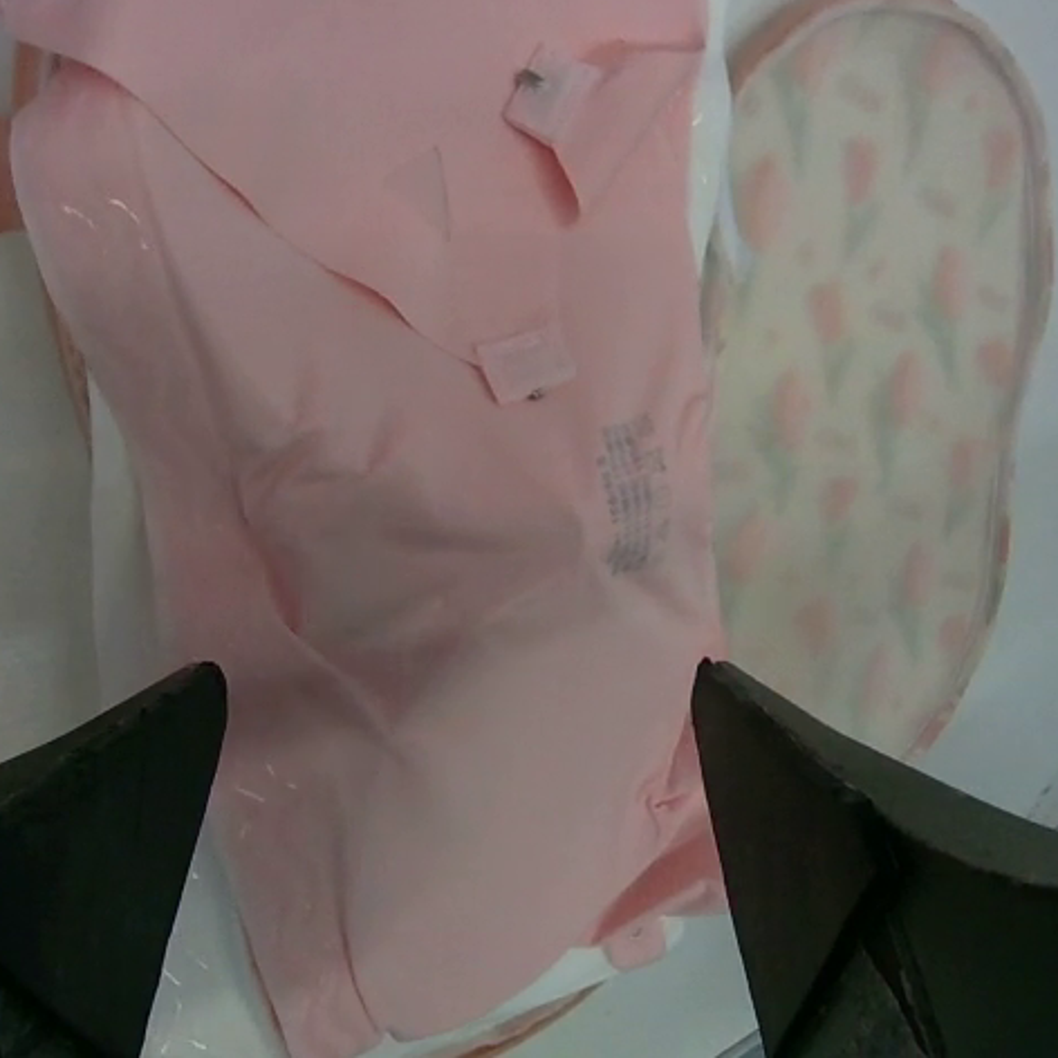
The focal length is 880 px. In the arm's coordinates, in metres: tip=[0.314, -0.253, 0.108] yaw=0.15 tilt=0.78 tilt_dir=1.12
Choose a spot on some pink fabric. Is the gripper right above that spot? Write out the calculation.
Pink fabric: pixel (431, 536)
Spot straight below the gripper: (370, 599)
Gap right in the picture ≈ 0.013 m
Gap up in the picture ≈ 0.013 m
Picture right, in the arm's axes = (cos(yaw), sin(yaw)) = (cos(0.15), sin(0.15)) = (0.989, 0.149)
Picture up, in the arm's axes = (-sin(yaw), cos(yaw)) = (-0.149, 0.989)
Move = gap right × picture right + gap up × picture up = 0.013 × (0.989, 0.149) + 0.013 × (-0.149, 0.989) = (0.011, 0.015) m
Target = tip + move = (0.314, -0.253) + (0.011, 0.015) = (0.325, -0.238) m
Length of the move = √(0.011² + 0.015²) = 0.019 m
Lined up (within 0.02 m)? 0.019 < 0.02, so yes
